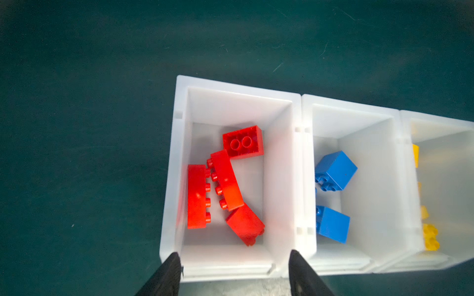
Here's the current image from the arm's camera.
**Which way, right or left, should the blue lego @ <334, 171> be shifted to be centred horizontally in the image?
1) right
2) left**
2)

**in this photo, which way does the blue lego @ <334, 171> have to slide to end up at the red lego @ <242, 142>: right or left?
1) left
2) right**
1)

